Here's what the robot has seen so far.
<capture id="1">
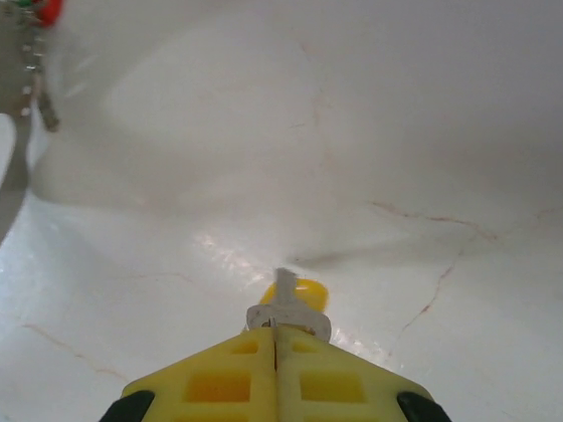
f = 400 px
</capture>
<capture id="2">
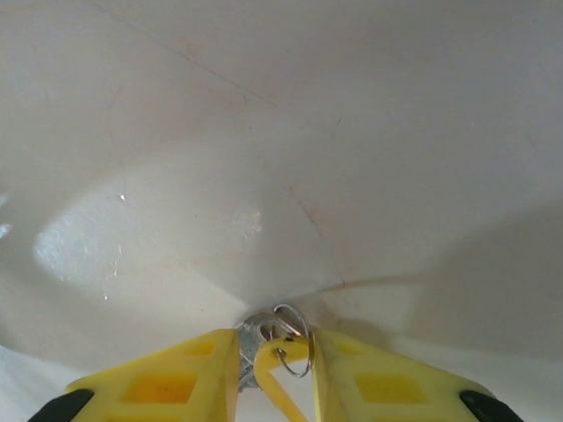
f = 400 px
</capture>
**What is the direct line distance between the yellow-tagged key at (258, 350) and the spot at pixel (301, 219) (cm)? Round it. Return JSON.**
{"estimate_cm": 4}

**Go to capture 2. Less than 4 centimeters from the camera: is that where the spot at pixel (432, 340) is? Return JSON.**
{"estimate": false}

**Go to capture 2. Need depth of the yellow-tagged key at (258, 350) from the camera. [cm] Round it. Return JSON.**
{"estimate_cm": 11}

